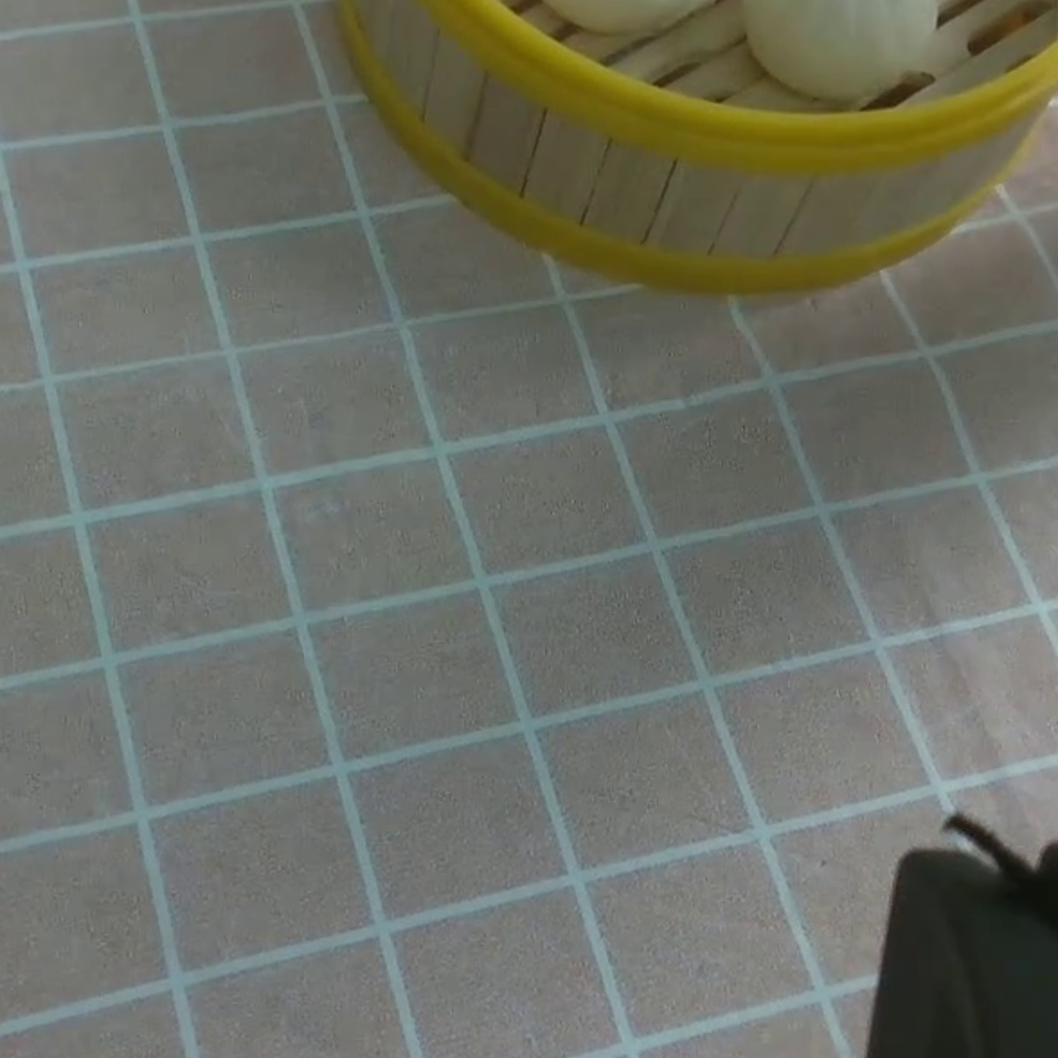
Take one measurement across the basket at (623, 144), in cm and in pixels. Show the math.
True size ≈ 18.6 cm
Edge pixels: (367, 95), (1053, 95)
Size in the image = 1053 - 367 = 686 px
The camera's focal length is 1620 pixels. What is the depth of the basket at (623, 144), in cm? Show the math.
Distance = focal length × true size / size in the image = 1620 × 18.6 / 686 = 43.9 cm
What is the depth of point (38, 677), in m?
0.390
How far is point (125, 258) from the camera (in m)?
0.444
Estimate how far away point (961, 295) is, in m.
0.478
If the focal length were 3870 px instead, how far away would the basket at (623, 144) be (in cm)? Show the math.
Distance = focal length × true size / size in the image = 3870 × 18.6 / 686 = 104.9 cm
